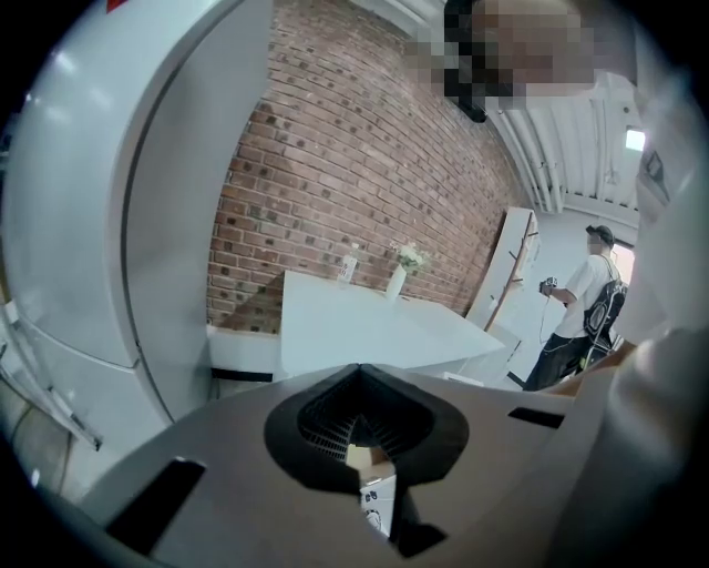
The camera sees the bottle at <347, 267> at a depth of 0.754 m.
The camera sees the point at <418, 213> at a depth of 0.942 m.
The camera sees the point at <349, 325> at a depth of 0.499 m.
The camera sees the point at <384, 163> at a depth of 0.752 m.
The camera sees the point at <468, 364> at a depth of 0.823 m.
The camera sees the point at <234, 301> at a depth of 0.710 m.
